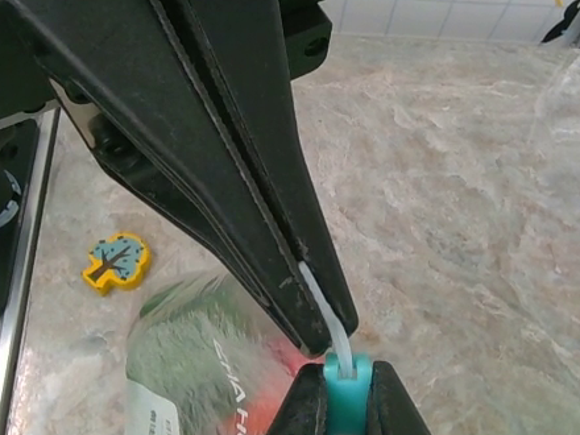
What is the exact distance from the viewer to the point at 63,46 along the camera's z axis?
0.08 meters

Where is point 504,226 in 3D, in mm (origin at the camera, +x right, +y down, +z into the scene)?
(227, 9, 530)

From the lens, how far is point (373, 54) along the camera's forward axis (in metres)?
0.65

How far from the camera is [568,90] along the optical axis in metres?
0.67

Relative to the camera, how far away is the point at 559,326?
474 millimetres

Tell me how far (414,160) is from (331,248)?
0.49m

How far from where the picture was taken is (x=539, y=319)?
1.560 feet

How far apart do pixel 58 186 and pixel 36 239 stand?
5.6 centimetres

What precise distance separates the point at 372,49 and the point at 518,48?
0.22 m

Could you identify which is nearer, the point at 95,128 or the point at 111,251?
the point at 95,128

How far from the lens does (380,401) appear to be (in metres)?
0.08

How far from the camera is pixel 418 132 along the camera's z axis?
0.59 metres

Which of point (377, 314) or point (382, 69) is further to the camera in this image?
point (382, 69)

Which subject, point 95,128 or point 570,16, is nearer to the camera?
point 95,128

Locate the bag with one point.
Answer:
(193, 393)

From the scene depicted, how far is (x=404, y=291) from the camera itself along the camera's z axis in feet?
1.56

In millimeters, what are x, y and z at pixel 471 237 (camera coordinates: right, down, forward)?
(186, 21, 517)

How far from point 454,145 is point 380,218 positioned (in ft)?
0.48
